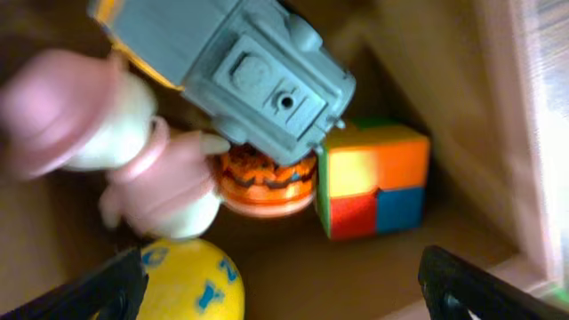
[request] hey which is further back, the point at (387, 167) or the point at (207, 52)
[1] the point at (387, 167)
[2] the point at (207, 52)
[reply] 1
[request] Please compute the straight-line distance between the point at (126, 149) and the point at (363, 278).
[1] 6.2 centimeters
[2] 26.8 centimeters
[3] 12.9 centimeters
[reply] 3
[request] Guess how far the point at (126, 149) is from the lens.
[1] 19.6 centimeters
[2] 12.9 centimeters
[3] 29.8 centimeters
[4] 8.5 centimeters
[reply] 2
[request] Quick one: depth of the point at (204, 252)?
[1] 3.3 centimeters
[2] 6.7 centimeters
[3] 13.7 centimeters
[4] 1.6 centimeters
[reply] 3
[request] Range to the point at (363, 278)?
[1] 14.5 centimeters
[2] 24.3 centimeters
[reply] 1
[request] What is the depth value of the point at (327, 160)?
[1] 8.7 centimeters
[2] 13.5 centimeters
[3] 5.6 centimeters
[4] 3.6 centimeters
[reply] 2
